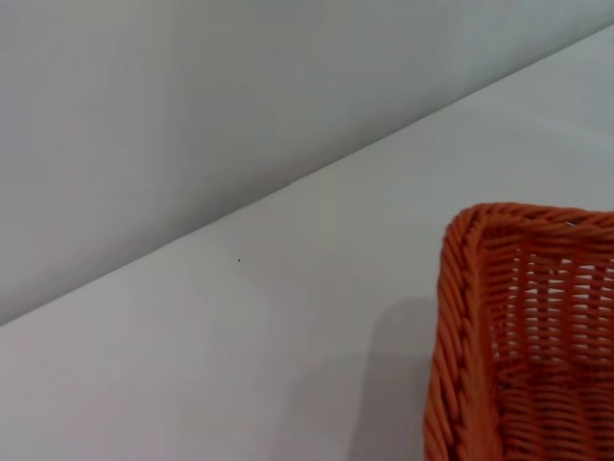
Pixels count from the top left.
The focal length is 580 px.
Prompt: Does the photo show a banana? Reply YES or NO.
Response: NO.

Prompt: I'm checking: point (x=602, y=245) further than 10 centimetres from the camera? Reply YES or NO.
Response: YES.

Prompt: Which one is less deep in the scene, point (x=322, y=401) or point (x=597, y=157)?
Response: Point (x=322, y=401).

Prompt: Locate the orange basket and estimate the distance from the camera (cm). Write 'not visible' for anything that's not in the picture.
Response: (x=517, y=327), 32.7 centimetres

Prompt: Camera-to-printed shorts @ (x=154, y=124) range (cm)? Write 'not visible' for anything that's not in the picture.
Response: not visible

